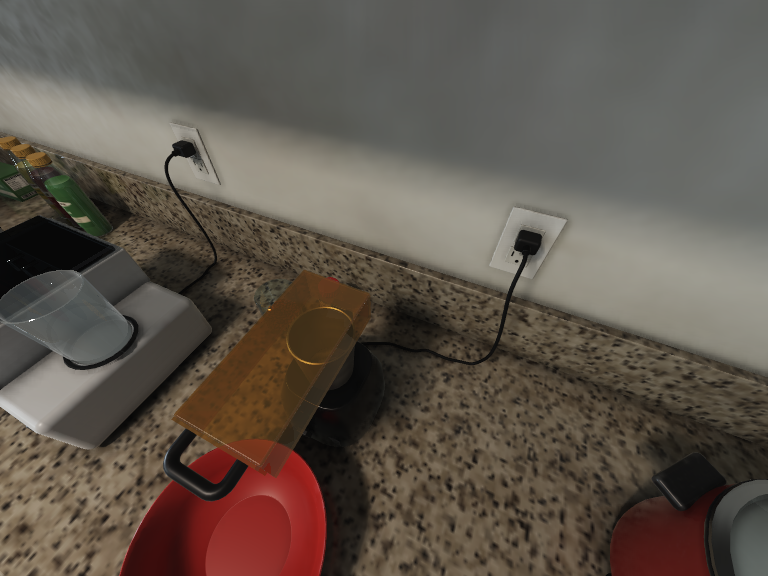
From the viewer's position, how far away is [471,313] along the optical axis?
584mm

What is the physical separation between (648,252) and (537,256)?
0.131m

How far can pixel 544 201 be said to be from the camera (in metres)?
0.401

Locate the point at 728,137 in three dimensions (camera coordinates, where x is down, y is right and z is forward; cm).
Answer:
(-14.8, 33.9, 28.8)

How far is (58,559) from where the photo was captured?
1.297ft

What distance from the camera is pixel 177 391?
549 millimetres

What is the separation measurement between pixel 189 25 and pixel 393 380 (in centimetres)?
66.6

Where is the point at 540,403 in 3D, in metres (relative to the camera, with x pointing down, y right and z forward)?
(0.217, 0.294, 0.550)

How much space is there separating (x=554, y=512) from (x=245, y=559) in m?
0.448

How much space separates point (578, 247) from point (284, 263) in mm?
624

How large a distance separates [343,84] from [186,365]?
0.580 m

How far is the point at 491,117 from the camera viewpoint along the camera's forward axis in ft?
1.179

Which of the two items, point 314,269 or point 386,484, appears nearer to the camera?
point 386,484

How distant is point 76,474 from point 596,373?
90.0cm

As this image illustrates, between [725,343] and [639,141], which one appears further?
[725,343]

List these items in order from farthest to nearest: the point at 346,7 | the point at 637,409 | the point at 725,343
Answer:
the point at 637,409 > the point at 725,343 > the point at 346,7

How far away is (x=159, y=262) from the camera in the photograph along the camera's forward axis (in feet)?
2.534

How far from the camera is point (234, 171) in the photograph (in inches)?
24.34

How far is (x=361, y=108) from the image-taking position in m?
0.417

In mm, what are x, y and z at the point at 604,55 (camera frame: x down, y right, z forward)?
(-226, 215, 285)

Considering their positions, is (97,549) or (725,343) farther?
(725,343)

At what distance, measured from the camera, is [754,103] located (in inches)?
10.51

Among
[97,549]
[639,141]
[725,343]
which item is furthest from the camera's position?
[725,343]
